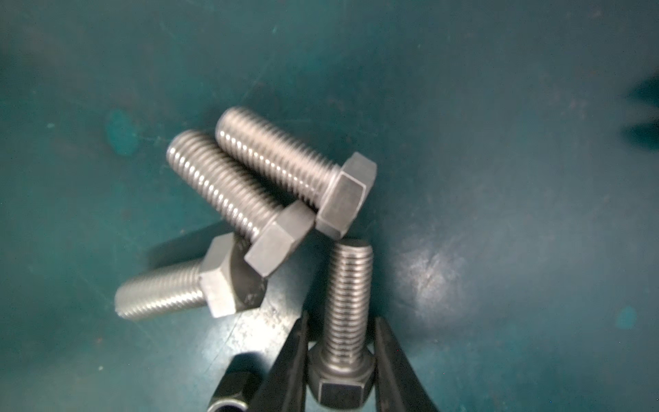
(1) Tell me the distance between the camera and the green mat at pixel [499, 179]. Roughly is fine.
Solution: 88 mm.
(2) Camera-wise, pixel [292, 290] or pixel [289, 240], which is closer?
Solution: Pixel [289, 240].
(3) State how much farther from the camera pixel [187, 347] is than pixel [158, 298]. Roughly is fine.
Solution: 27 mm.
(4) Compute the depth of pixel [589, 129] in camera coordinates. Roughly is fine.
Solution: 84 mm.
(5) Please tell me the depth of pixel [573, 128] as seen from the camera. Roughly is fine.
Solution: 84 mm.
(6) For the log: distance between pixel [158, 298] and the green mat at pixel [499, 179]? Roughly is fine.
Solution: 126 mm.
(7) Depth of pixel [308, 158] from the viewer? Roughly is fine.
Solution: 74 mm.
